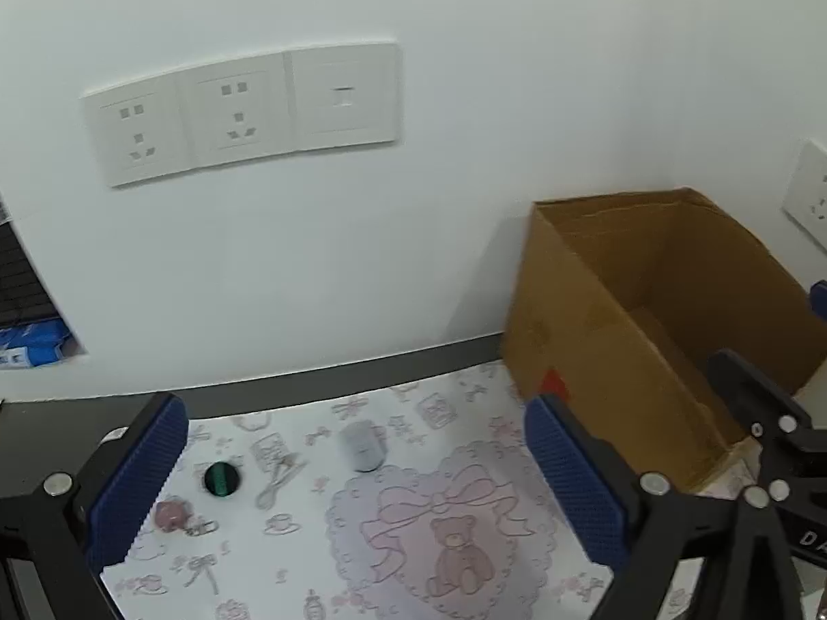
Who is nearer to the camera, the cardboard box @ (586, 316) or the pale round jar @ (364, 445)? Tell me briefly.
Closer: the cardboard box

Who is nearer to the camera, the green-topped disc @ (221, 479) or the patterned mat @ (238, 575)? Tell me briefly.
Closer: the patterned mat

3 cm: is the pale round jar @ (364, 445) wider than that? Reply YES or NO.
YES

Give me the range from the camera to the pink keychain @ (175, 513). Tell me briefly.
It's roughly 35.4 cm from the lens.

